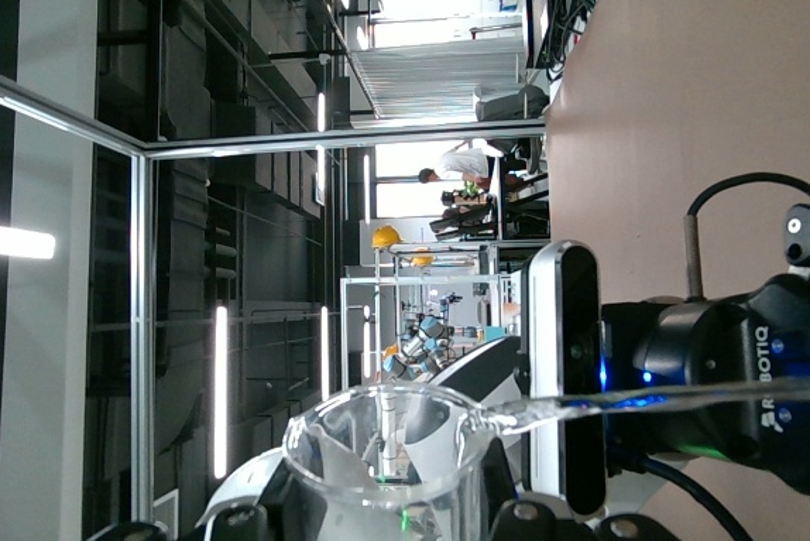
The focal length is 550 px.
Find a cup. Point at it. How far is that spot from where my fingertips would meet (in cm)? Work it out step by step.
Where the fingertips would meet: pixel (397, 461), depth ~ 16.4 cm
Cup: pixel (384, 458), depth ~ 16.2 cm
Ahead = object depth - fingertip depth = 16.2 - 16.4 = -0.2 cm
Right of the fingertips ~ -0.4 cm
Down from the fingertips ~ -0.2 cm
Distance = sqrt(ahead**2 + right**2 + down**2) = sqrt((-0.2)**2 + (-0.4)**2 + (-0.2)**2) = 0.5 cm
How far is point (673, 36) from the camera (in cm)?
57.4
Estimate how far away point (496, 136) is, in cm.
148.4
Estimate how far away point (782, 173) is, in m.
0.388
